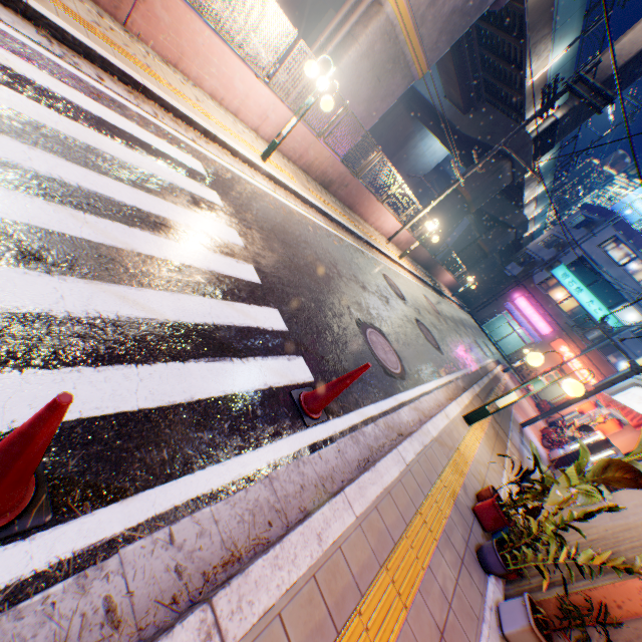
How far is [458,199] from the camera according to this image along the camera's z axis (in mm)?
21031

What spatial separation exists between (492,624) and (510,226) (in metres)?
34.5

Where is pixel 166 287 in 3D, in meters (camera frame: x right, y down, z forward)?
(-1.41, -0.31, 2.92)

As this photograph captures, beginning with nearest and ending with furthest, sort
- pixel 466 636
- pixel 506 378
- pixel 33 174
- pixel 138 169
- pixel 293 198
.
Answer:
1. pixel 33 174
2. pixel 466 636
3. pixel 138 169
4. pixel 293 198
5. pixel 506 378

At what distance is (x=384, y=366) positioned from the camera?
5883 millimetres

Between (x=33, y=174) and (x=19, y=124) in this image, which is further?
(x=19, y=124)

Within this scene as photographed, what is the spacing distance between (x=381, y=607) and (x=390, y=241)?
49.4ft

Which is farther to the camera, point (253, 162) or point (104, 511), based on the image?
point (253, 162)

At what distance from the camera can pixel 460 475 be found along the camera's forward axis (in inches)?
190

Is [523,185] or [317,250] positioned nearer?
[317,250]

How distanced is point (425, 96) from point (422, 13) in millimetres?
14392

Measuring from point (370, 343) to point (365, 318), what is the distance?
858 mm

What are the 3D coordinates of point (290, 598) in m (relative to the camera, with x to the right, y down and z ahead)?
(-0.17, 1.58, 1.83)

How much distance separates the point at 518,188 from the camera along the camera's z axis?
27.4 metres

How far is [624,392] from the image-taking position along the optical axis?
62.8 ft

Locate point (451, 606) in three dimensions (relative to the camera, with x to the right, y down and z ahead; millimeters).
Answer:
(1162, 2533, 2850)

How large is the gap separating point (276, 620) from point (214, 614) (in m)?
0.39

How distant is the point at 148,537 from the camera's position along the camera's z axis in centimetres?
169

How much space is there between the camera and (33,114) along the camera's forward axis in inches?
118

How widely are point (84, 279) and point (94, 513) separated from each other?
1.59 metres

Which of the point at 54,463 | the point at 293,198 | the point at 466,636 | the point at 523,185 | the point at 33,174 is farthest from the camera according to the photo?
the point at 523,185

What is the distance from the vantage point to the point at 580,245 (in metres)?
32.0

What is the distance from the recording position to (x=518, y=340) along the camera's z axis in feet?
122
